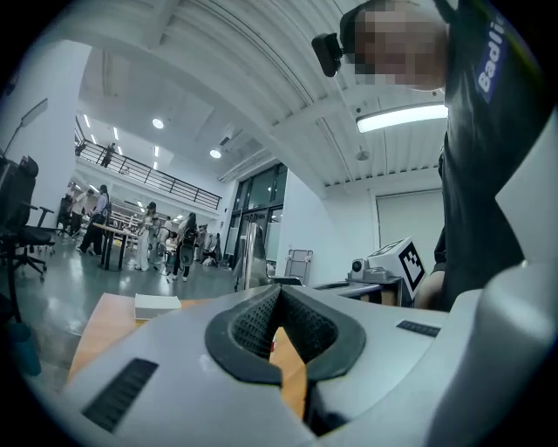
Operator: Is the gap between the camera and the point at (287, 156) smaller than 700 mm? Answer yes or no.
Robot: No
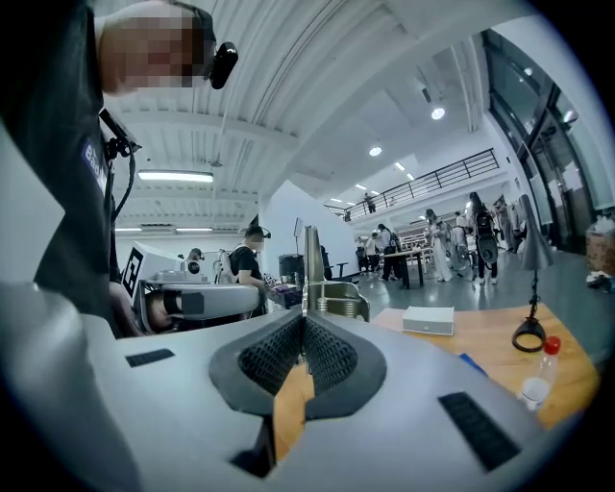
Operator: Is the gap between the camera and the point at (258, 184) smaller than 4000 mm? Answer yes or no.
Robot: Yes
